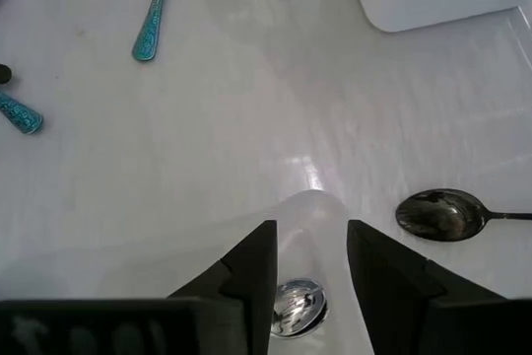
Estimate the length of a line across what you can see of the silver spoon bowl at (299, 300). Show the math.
True size ~ 3.7 cm
Edge pixels: (299, 279), (299, 335)
Size in pixels = 335 - 279 = 56 px
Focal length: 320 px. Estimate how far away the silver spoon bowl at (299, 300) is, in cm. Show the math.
Distance = focal length * true size / size in pixels = 320 * 3.7 / 56 = 21.1 cm
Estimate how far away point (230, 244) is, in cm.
25.7
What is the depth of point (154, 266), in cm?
24.9
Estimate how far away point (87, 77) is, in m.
0.284
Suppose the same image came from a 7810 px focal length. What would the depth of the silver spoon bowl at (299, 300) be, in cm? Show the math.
Distance = focal length * true size / size in pixels = 7810 * 3.7 / 56 = 516.0 cm
